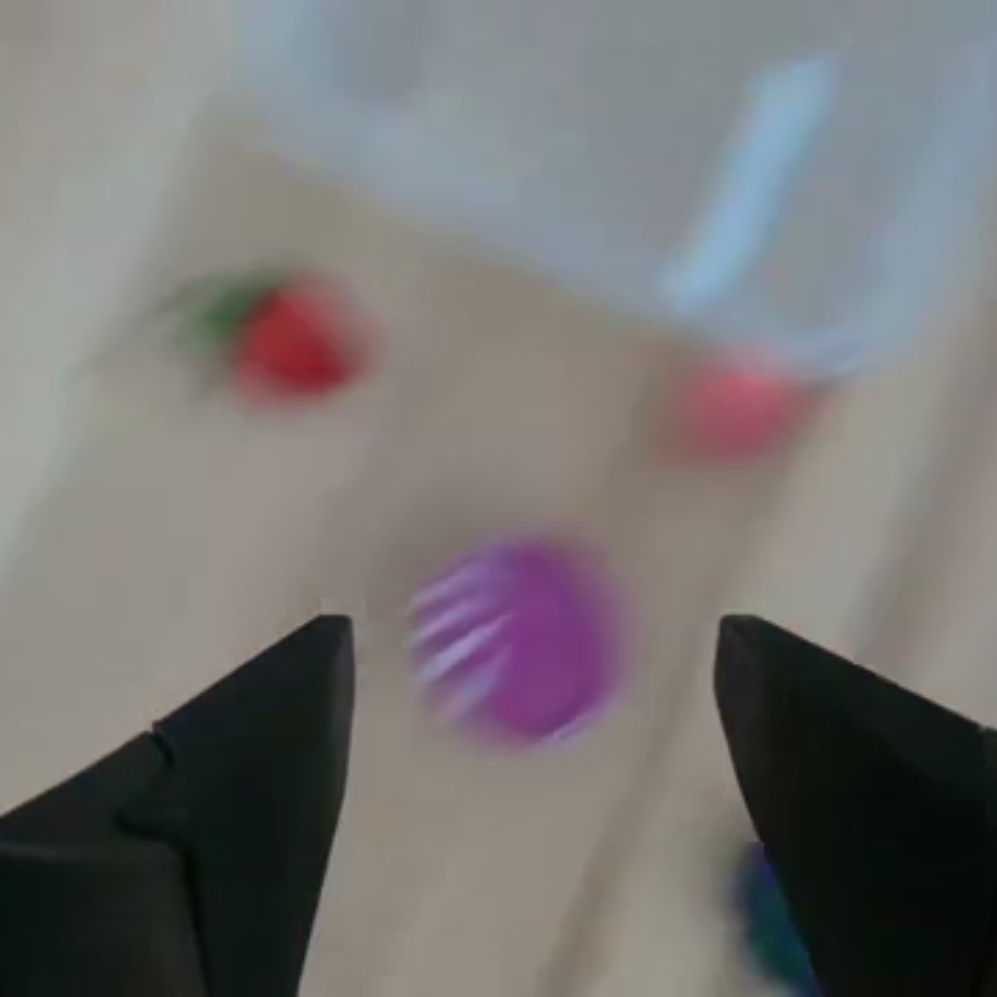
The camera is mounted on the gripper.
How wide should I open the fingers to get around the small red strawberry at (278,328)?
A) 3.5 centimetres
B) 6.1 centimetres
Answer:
A
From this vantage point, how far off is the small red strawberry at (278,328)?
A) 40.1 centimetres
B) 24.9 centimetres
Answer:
B
